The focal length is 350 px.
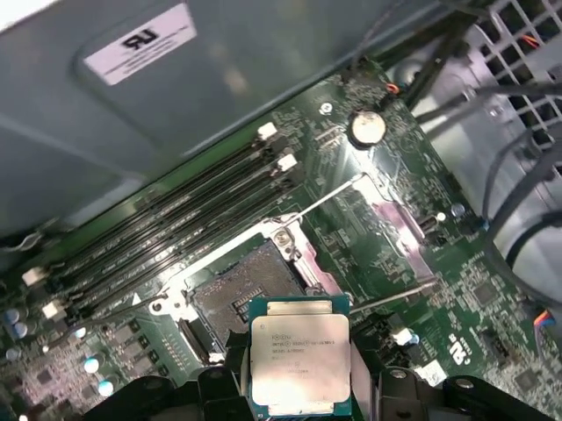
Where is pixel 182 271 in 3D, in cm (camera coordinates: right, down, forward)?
(-5.7, 3.3, 20.3)

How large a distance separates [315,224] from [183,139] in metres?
0.089

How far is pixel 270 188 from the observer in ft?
0.675

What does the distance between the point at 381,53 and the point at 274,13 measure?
0.441ft

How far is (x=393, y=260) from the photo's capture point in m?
0.210

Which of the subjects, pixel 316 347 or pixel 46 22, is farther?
pixel 316 347

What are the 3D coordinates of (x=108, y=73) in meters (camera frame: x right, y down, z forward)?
(-0.049, -0.041, 0.099)

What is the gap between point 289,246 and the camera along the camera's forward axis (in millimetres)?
201

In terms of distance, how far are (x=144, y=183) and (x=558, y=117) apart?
0.806 feet

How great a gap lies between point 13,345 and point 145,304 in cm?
7.8

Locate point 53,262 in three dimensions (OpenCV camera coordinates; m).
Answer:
(-0.128, 0.027, 0.195)

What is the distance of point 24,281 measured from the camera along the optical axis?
200 mm

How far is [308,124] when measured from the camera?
211 mm

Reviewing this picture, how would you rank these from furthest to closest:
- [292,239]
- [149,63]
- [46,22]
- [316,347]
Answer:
[292,239]
[316,347]
[149,63]
[46,22]

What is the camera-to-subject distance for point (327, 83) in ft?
0.695

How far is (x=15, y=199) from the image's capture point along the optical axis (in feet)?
0.454

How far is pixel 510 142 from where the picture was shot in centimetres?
23.1

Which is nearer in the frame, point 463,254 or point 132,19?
point 132,19

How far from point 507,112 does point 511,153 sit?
0.027 m

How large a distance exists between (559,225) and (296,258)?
173mm

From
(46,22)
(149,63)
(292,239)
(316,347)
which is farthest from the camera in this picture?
(292,239)

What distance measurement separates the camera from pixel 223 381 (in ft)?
0.341
